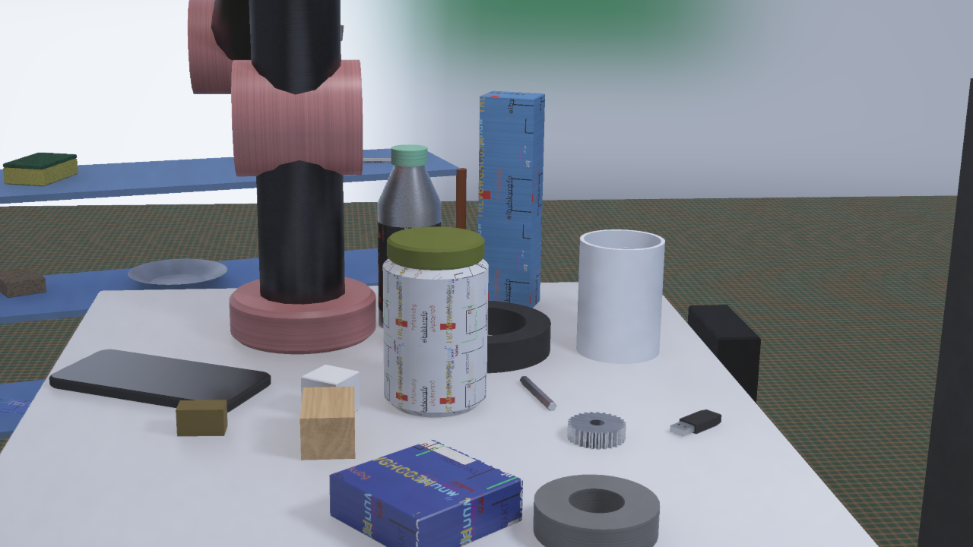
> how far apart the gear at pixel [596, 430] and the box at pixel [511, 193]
321 mm
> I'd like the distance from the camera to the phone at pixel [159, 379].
946 mm
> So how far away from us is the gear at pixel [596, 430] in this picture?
856 mm
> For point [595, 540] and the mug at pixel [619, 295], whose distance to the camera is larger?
the mug at pixel [619, 295]
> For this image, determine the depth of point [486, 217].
1134 mm
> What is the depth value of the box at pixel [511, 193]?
1121 mm
